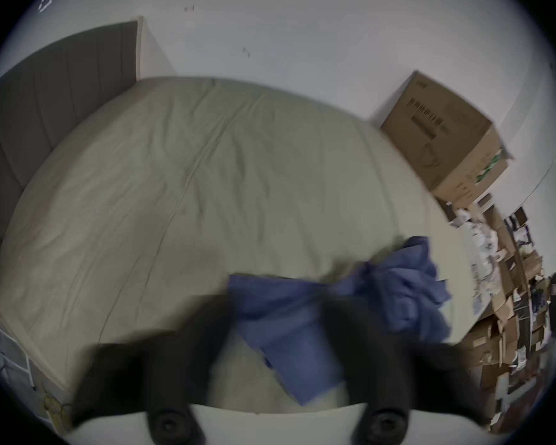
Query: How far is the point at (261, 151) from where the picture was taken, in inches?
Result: 14.7 in.
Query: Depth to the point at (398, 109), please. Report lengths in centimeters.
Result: 80.5 cm.
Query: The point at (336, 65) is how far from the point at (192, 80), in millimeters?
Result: 711 mm.
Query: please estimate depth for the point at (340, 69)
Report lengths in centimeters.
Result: 68.7 cm.
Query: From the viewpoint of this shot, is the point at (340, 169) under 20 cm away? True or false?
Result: False.
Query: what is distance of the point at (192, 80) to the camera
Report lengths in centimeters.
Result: 51.6 cm.
